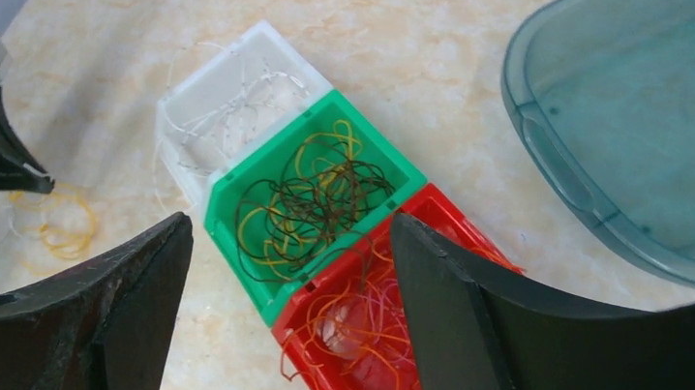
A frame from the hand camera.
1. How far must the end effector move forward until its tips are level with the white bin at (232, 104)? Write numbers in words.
Twenty-eight centimetres.
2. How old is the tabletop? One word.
Unknown
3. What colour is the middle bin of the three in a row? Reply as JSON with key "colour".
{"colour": "green"}
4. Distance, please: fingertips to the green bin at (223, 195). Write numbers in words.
Twenty-four centimetres.
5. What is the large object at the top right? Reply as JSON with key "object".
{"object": "translucent teal plastic container"}
